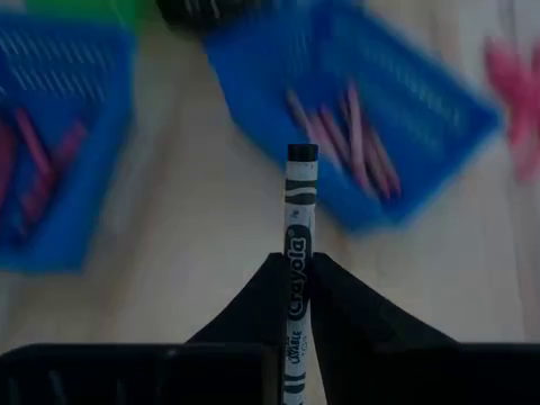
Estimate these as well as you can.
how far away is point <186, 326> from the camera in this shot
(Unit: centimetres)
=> 20.0 cm
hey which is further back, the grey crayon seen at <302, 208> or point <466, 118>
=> point <466, 118>
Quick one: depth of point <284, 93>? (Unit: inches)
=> 11.0 in
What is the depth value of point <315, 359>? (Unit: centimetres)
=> 19.9 cm
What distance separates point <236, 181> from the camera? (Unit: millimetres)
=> 246 mm
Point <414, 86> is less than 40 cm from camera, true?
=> yep
